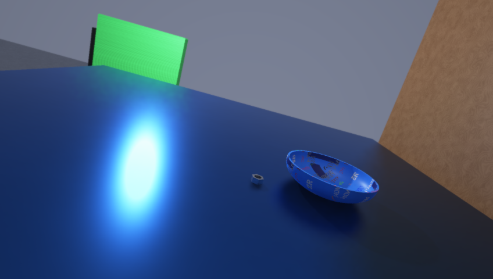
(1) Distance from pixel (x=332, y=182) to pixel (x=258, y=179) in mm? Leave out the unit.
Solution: 159
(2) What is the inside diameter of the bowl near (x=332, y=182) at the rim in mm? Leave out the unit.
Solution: 140
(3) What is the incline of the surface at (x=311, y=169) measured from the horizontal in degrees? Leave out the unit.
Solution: 31
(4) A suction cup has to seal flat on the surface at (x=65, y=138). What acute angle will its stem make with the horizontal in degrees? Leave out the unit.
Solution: 90
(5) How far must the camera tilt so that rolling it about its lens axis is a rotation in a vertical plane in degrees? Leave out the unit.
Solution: 16
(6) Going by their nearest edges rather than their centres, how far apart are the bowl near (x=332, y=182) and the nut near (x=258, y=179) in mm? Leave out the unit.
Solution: 45
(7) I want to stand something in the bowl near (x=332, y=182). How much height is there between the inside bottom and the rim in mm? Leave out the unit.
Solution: 33
